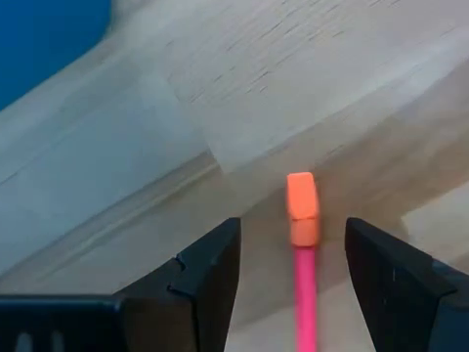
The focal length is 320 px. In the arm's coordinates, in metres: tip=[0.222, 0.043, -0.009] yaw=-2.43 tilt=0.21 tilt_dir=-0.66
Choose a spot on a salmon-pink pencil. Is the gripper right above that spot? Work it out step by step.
Salmon-pink pencil: pixel (303, 204)
Spot straight below the gripper: (299, 234)
Offset right in the picture ≈ 0.001 m
Offset up in the picture ≈ 0.011 m
Picture right, in the arm's axes = (cos(yaw), sin(yaw)) = (cos(-2.43), sin(-2.43)) = (-0.757, -0.653)
Picture up, in the arm's axes = (-sin(yaw), cos(yaw)) = (0.653, -0.757)
Move = offset right × picture right + offset up × picture up = 0.001 × (-0.757, -0.653) + 0.011 × (0.653, -0.757) = (0.006, -0.009) m
Target = tip + move = (0.222, 0.043) + (0.006, -0.009) = (0.228, 0.034) m
Length of the move = √(0.006² + (-0.009)²) = 0.011 m
Lined up (within 0.02 m)? 0.011 < 0.02, so yes
